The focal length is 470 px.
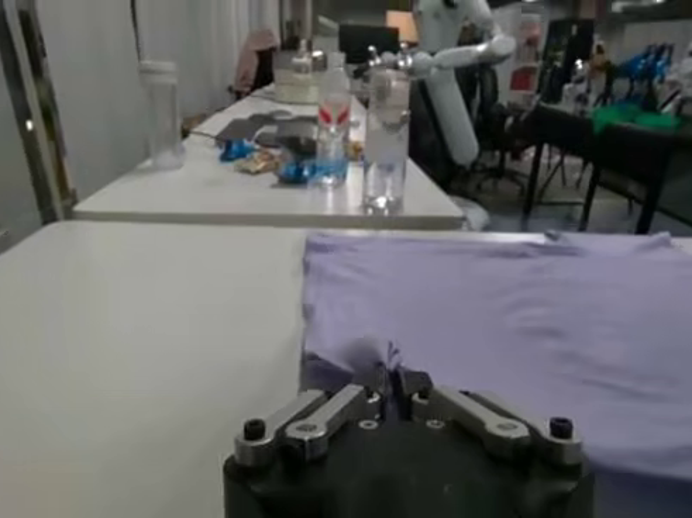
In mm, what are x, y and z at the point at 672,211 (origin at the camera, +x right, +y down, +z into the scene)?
(1854, -268, 2547)

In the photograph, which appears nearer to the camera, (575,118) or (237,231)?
(237,231)

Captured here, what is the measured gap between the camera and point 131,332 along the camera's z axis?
1.303 feet

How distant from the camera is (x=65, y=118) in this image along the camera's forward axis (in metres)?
2.051

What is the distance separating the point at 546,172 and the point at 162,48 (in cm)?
323.6

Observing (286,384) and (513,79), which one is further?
(513,79)

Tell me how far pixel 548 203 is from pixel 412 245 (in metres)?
3.407

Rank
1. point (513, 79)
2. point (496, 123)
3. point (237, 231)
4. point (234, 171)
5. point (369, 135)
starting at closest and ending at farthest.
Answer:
point (237, 231) < point (369, 135) < point (234, 171) < point (496, 123) < point (513, 79)

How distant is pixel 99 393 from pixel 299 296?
20.0 cm

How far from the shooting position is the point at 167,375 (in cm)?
34.9

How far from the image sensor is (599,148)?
97.10 inches

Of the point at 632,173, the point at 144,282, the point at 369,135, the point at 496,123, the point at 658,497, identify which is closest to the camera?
the point at 658,497

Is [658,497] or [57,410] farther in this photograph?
[57,410]

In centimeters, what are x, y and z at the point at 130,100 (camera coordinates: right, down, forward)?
(-122.8, -90.2, 269.8)

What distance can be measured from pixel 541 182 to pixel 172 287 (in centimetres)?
411.9

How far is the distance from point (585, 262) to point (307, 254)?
1.142ft

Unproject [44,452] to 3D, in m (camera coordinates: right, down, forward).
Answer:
(-0.178, 0.115, 0.278)

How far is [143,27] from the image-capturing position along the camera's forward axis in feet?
9.375

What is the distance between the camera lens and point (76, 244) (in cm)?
56.2

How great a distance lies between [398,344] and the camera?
39.3 cm

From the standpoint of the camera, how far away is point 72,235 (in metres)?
0.588

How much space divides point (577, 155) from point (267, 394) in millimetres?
2821

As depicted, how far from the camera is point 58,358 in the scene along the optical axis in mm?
360
